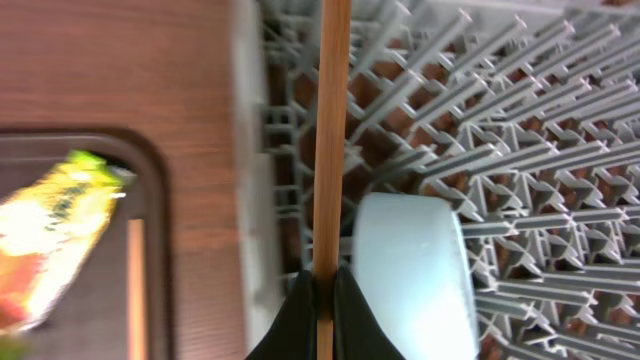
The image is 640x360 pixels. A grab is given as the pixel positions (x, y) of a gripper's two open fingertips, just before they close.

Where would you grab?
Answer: [[431, 86], [454, 120]]

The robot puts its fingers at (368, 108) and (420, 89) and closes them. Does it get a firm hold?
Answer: Yes

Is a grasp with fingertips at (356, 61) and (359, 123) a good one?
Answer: No

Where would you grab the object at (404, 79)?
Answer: [[391, 67], [396, 127]]

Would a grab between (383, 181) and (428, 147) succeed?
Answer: Yes

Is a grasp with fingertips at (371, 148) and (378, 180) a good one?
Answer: No

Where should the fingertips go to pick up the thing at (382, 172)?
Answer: [[404, 147], [409, 179]]

